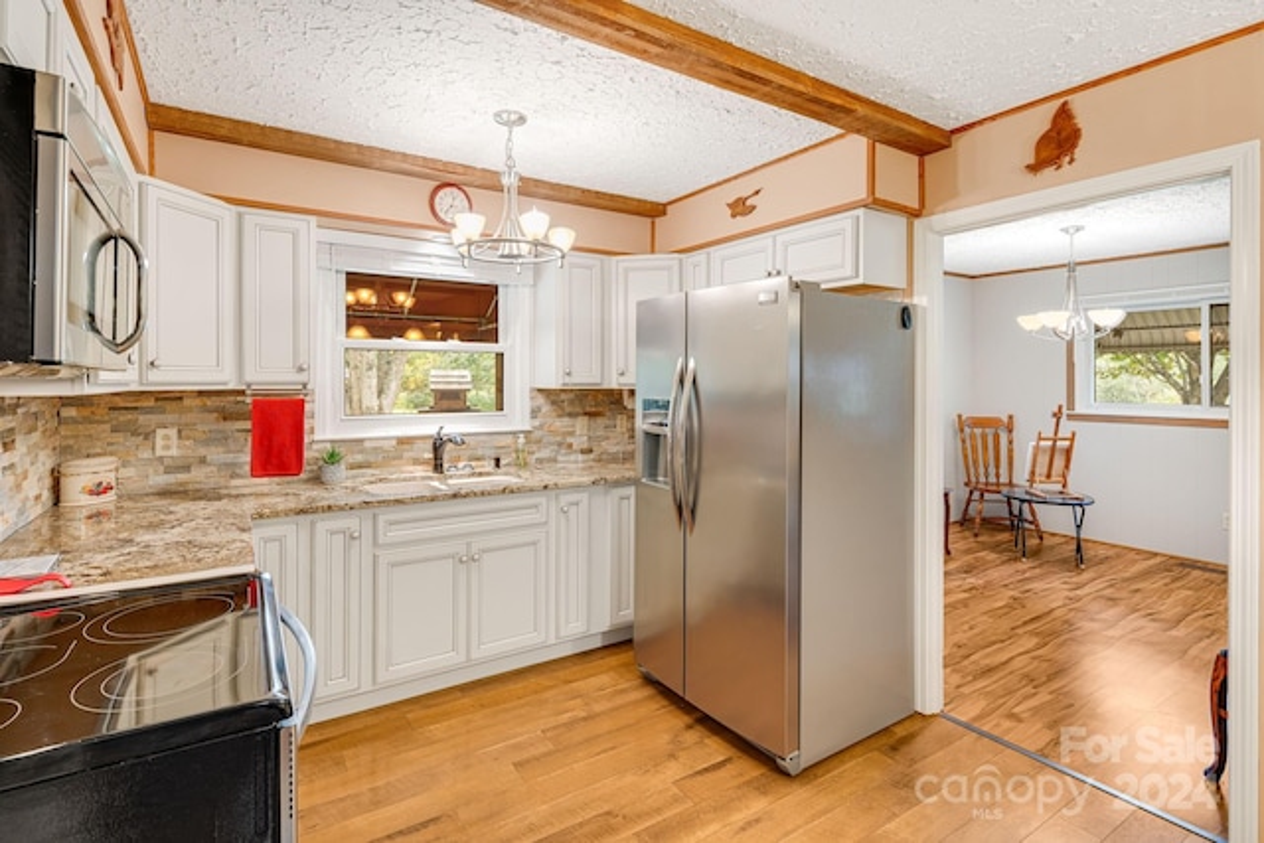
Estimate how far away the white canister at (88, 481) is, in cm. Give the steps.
Edges: (58, 481), (117, 481)
Physical span ≈ 21.1 cm
Span in the image = 117 − 58 = 59 px
Focal length ≈ 670 px
Distance from the camera = focal length × physical span / span in the image = 670 × 21.1 / 59 = 239.6 cm
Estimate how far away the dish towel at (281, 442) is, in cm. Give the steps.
Edges: (277, 396), (277, 477)
Physical span ≈ 34.8 cm
Span in the image = 477 − 396 = 81 px
Distance from the camera = focal length × physical span / span in the image = 670 × 34.8 / 81 = 287.9 cm
